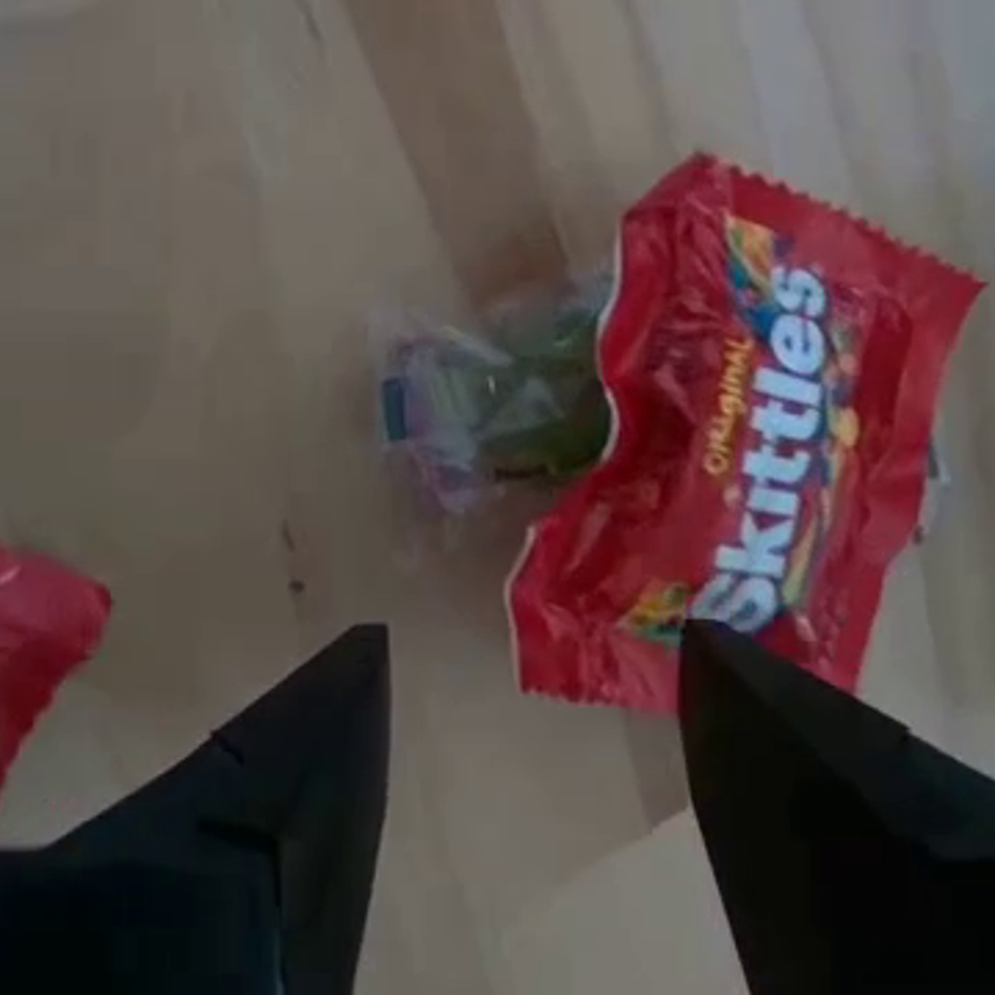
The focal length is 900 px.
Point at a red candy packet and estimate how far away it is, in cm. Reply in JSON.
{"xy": [747, 440], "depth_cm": 12.5}
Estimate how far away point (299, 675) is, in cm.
8.8
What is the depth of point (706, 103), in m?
0.153
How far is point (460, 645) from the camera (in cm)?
14.4
